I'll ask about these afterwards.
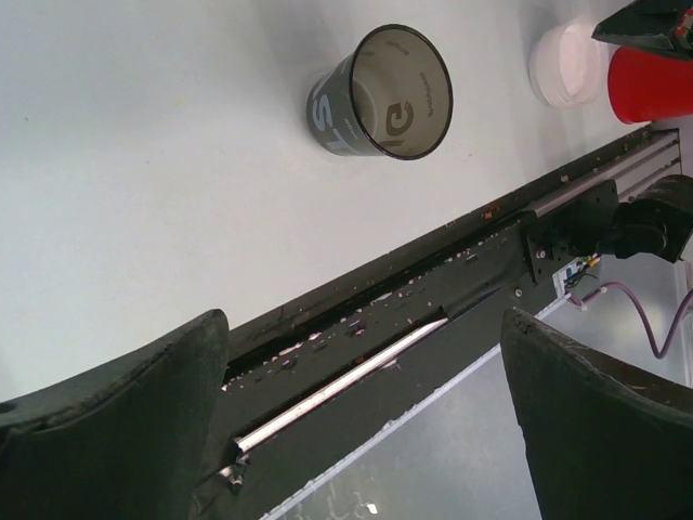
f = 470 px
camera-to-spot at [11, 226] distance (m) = 0.283
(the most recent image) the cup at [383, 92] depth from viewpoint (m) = 0.377
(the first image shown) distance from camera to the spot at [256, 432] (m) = 0.370
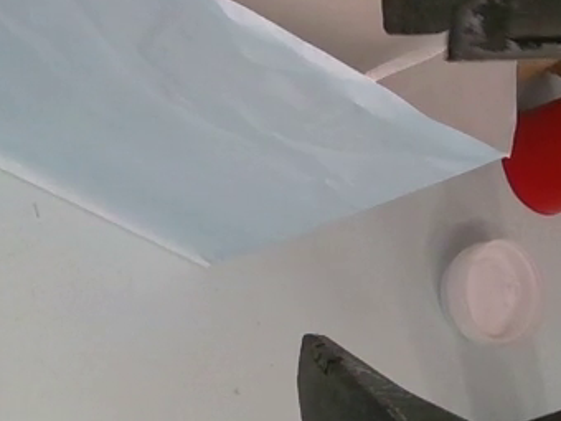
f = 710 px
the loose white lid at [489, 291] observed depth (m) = 0.650
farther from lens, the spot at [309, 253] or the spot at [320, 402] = spot at [309, 253]
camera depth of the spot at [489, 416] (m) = 0.654
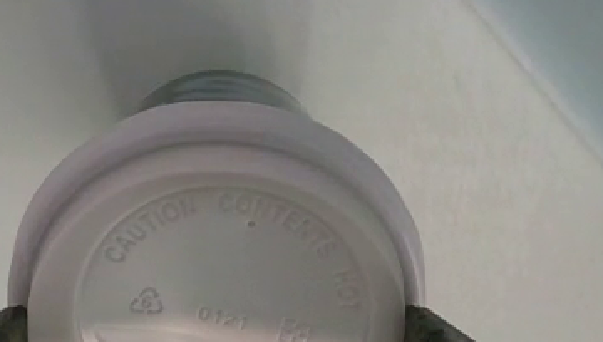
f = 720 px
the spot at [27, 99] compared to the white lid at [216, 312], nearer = white lid at [216, 312]
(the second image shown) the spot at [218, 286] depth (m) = 0.527
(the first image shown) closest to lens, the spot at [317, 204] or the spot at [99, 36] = spot at [99, 36]
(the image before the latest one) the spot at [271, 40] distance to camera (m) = 0.261
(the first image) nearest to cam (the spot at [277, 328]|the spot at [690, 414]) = spot at [690, 414]
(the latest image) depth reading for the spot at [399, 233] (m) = 0.140
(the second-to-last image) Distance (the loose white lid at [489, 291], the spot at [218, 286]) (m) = 0.255
